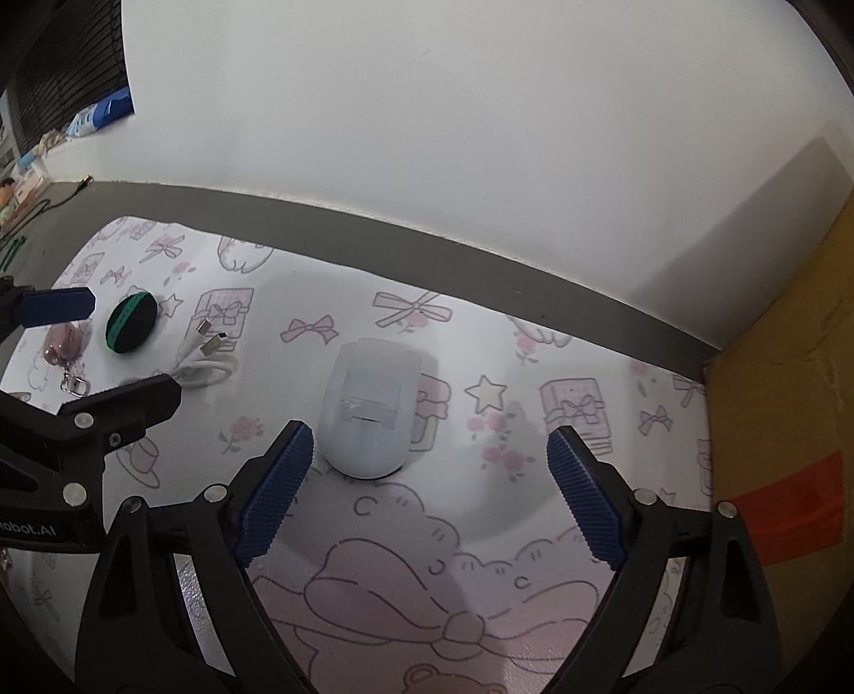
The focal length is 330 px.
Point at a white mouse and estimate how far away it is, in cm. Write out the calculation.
Location: (372, 388)
Edge pixels: (323, 400), (414, 417)
Apparent size = sqrt((414 - 323)**2 + (417 - 400)**2) = 93 px
Real size ~ 3.7 cm
Depth = focal length * real size / apparent size = 330 * 3.7 / 93 = 13.1 cm
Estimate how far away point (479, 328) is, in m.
0.168
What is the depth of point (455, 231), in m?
0.201
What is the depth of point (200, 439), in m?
0.117
